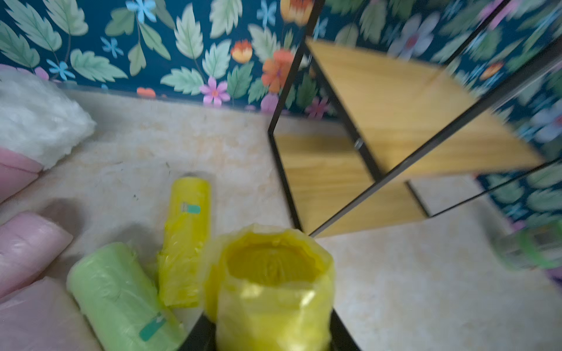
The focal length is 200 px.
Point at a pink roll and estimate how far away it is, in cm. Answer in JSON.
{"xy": [42, 319], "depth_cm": 16.2}
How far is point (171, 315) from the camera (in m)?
0.19
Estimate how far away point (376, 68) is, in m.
0.29
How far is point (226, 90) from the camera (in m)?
0.42
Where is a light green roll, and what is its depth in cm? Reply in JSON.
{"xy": [133, 323], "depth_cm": 17.0}
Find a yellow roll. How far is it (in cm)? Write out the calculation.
Location: (188, 223)
Edge pixels: (164, 238), (203, 245)
Span in pixels = sqrt((203 - 164)^2 + (245 - 238)^2) = 40 px
Physical span ≈ 4.3 cm
Depth = focal length * physical span / span in pixels = 200 * 4.3 / 40 = 21.5 cm
